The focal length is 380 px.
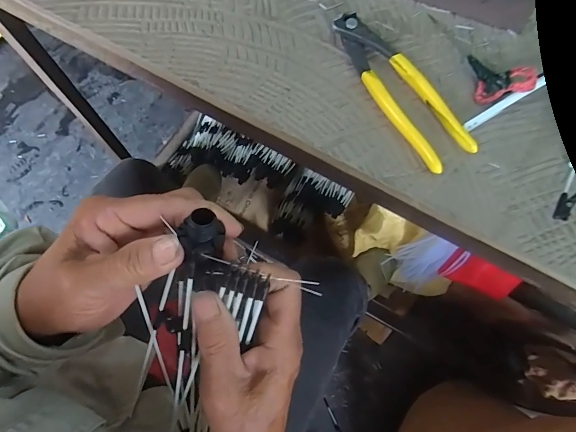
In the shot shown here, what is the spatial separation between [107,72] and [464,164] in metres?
1.338

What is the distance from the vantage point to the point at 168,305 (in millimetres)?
228

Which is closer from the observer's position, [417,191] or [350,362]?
[417,191]

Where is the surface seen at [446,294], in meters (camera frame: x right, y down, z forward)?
(0.431, 0.214, 1.025)

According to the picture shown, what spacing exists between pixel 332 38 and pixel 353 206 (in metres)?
0.629

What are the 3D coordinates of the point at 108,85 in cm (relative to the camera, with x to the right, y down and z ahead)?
(-61.7, -44.9, 129.7)

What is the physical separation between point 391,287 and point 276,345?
33.54 inches

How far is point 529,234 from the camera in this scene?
0.289m

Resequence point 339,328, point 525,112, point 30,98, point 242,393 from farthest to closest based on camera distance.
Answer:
point 30,98, point 339,328, point 525,112, point 242,393

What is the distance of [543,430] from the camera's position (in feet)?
1.794

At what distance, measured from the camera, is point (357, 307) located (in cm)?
47.8

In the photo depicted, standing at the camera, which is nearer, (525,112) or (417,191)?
(417,191)

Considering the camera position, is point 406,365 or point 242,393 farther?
point 406,365

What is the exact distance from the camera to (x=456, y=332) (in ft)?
3.293

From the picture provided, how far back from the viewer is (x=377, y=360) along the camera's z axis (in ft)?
3.365

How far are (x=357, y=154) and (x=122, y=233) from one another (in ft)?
0.614

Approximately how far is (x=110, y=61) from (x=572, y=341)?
1.054m

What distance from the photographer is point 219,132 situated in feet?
3.159

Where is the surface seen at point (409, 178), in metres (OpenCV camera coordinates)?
(0.097, -0.029, 0.299)

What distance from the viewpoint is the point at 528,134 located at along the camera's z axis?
32.1cm

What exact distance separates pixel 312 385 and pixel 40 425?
30.6 centimetres

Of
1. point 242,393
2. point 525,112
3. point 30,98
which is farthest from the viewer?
point 30,98

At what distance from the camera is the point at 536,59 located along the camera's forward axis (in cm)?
35.0
